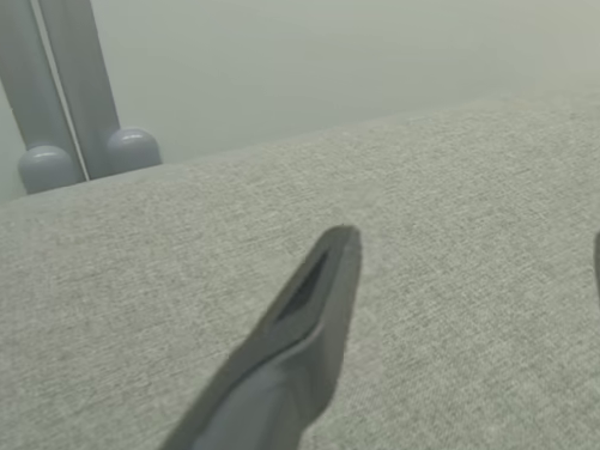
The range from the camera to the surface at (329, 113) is 645 mm.
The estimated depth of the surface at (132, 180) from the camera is 287 mm.
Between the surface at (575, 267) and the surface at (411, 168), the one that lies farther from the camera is the surface at (411, 168).
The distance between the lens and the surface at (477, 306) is 185 mm.
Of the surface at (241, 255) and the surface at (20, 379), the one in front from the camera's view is the surface at (20, 379).
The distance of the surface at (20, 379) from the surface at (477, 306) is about 130 mm.
